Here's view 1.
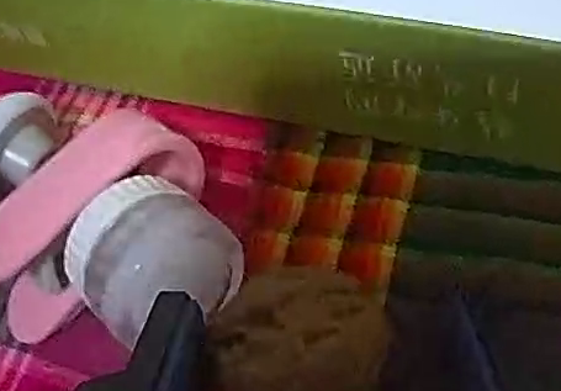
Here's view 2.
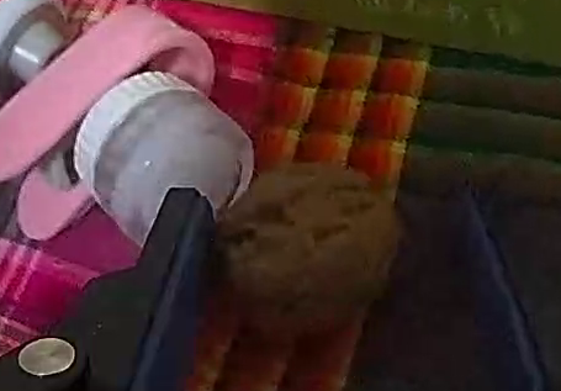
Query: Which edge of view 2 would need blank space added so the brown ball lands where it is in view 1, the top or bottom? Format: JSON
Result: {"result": "top"}
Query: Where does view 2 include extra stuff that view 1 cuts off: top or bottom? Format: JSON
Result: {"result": "bottom"}
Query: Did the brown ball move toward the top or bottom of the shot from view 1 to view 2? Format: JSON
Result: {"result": "top"}
